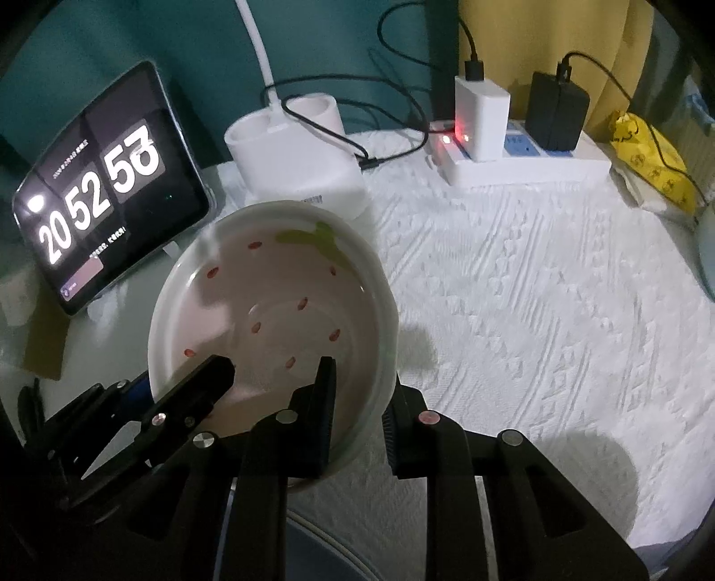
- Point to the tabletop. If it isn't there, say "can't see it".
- (x=514, y=313)
